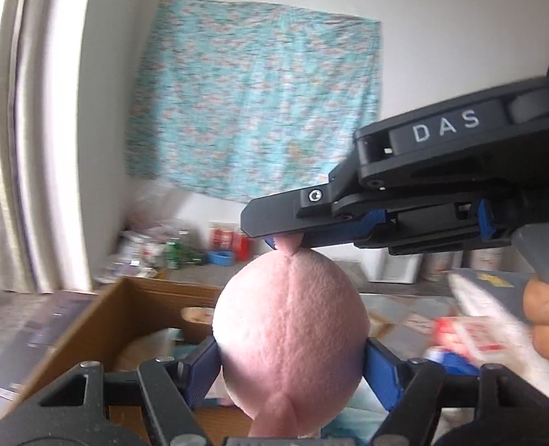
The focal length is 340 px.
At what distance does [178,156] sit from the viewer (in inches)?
71.64

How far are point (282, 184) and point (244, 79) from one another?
613 mm

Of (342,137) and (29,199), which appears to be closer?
(29,199)

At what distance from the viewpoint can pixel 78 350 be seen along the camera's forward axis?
0.356 m

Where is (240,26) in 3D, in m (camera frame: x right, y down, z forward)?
(-0.193, -1.056, 1.632)

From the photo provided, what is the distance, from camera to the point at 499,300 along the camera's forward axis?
1.943ft

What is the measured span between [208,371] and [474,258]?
2052 mm

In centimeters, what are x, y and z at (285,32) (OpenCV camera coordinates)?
(4.4, -102.1, 164.7)

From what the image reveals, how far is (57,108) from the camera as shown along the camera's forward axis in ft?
4.032

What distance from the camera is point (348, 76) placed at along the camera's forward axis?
1718 mm

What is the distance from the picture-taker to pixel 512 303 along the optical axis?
58.4cm

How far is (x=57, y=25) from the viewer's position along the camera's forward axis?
3.689 ft

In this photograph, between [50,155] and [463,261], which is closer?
[50,155]

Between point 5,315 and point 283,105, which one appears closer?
point 5,315

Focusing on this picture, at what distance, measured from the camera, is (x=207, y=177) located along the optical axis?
186.5 centimetres

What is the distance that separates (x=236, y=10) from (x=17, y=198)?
4.693ft

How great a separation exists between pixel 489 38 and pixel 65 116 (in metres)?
2.284

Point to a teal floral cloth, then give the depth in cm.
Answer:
[254,101], 176.0 cm
